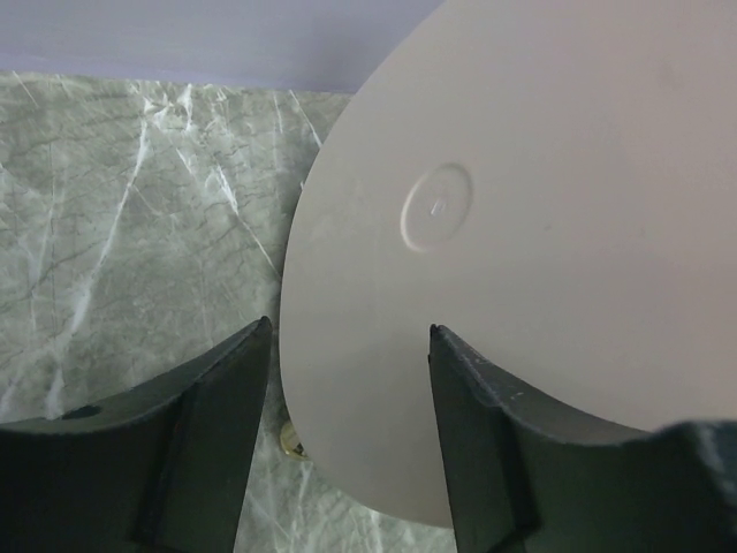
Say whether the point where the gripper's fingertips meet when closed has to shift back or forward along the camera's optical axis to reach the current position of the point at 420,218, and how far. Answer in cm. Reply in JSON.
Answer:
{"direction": "forward", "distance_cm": 4.4}

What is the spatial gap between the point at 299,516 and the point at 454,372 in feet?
0.591

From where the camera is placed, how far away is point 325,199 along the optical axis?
25.4cm

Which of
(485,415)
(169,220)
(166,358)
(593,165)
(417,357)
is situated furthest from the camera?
(169,220)

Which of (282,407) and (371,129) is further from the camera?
(282,407)

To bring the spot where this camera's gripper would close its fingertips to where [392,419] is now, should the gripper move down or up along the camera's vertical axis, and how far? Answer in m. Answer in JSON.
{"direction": "down", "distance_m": 0.038}

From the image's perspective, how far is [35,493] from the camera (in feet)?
0.161

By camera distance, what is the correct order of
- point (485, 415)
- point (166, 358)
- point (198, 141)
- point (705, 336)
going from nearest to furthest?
point (485, 415)
point (705, 336)
point (166, 358)
point (198, 141)

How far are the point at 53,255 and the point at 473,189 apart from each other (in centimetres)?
18.6

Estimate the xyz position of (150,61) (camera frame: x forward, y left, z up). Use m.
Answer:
(0.260, 0.126, 0.127)

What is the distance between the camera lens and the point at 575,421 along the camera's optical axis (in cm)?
7.2

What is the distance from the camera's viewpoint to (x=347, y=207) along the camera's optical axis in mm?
235

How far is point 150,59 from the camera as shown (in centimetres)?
25.9

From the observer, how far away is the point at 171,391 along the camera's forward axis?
0.283ft

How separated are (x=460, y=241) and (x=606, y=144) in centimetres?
6.0

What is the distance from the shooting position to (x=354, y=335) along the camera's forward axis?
0.677 feet

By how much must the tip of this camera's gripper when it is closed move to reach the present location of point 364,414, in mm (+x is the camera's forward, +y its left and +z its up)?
(40, -5, -39)

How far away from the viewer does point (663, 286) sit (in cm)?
11.8

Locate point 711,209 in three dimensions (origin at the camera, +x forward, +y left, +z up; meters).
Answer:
(0.117, -0.090, 0.018)

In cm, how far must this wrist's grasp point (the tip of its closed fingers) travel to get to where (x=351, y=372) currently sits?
5.7

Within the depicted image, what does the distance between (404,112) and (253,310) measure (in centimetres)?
13.8

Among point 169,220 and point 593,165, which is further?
point 169,220

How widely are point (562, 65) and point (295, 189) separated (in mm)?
201

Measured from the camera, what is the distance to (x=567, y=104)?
148mm

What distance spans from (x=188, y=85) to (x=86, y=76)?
0.192 feet

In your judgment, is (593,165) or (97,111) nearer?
(593,165)

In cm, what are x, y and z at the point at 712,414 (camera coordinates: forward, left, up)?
(10.6, -8.2, -3.2)
